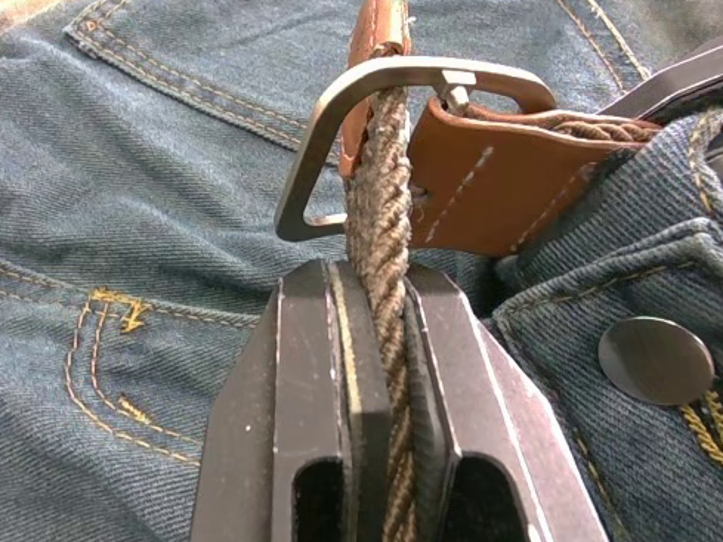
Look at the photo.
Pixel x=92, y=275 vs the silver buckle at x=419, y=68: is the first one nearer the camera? no
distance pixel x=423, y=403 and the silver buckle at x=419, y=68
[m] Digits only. 0.050
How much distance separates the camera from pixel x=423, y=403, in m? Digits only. 0.064
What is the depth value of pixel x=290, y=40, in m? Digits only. 0.208
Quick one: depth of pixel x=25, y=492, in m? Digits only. 0.124
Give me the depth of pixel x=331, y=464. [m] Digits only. 0.056
